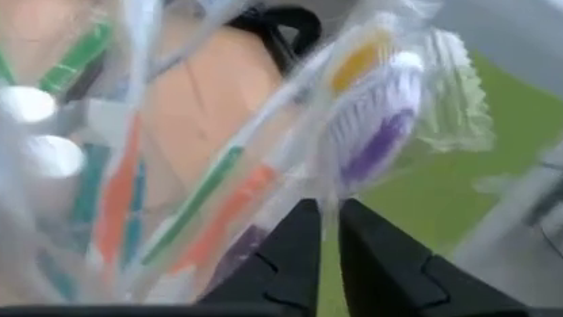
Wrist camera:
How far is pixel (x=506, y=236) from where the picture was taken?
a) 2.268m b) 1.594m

a)

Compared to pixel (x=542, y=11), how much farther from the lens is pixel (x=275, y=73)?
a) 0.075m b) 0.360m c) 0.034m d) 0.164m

b)

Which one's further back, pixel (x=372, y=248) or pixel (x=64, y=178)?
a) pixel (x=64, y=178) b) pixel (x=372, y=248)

a)

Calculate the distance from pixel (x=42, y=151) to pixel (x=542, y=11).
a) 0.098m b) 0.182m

b)

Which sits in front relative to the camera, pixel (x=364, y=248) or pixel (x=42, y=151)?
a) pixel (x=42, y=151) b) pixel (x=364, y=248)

b)

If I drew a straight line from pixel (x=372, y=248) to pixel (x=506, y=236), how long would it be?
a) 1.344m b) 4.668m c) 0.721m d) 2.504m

d)

